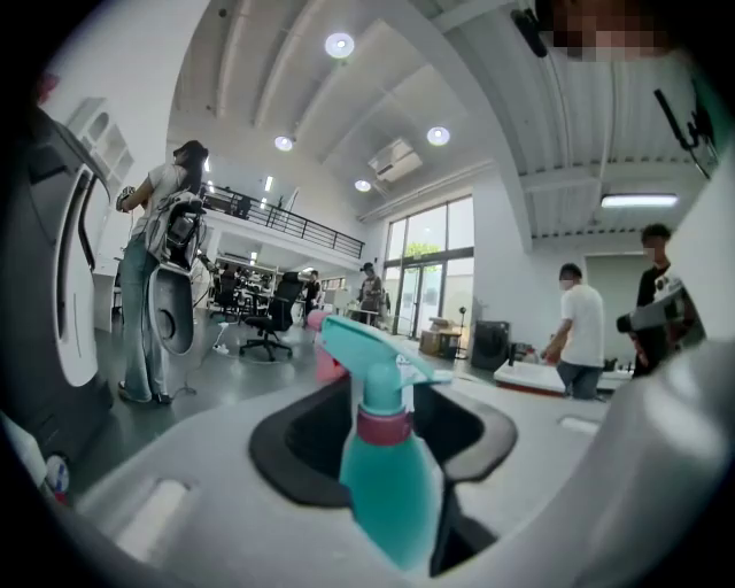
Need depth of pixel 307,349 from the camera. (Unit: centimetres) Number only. 242
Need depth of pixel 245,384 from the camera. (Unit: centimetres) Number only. 107
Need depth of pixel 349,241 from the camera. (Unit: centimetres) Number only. 650
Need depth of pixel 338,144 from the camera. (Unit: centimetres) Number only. 435
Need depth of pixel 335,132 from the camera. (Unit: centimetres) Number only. 409
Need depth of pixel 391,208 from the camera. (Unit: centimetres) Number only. 571
